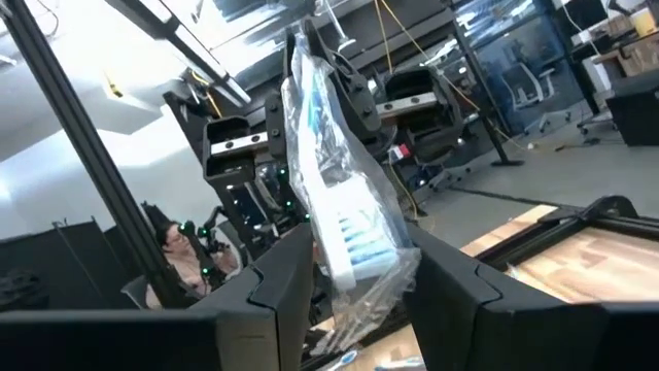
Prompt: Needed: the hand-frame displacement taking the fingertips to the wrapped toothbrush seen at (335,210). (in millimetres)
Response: left by 8 millimeters / up by 15 millimeters / back by 10 millimeters

